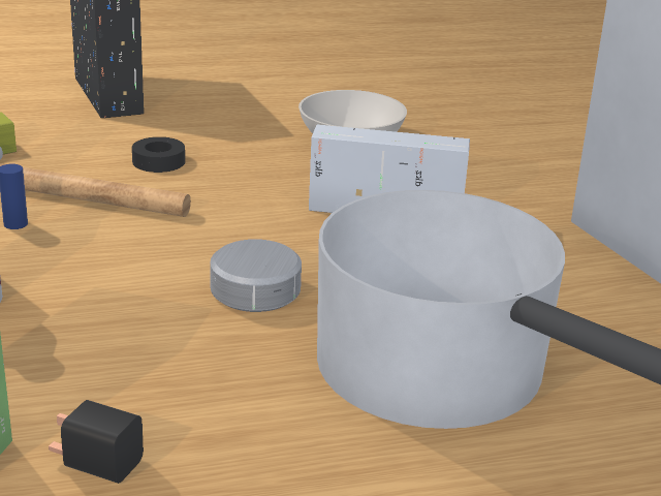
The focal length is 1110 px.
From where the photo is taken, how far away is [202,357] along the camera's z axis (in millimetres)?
943

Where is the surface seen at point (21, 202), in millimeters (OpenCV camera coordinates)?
(-314, -47, 1124)

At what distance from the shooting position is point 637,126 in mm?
1085

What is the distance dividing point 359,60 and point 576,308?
736mm

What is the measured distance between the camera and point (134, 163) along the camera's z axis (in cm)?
128.4

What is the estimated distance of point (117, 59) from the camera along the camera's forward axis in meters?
1.385

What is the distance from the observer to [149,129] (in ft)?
4.552

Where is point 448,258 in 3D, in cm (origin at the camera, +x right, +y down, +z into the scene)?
(10.8, 1.0, 101.3)

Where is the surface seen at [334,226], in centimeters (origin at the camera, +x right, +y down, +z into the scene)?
(0.3, -1.8, 94.2)

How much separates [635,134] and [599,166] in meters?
0.068

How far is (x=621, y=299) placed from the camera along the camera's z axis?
1.062 metres

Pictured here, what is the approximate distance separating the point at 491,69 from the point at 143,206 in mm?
692

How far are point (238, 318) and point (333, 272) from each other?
0.169 m

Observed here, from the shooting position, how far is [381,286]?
1019 mm

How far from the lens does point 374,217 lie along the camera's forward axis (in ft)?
3.220

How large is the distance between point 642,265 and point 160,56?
2.732 ft

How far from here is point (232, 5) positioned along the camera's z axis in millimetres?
1900

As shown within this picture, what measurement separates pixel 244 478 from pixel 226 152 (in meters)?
0.604
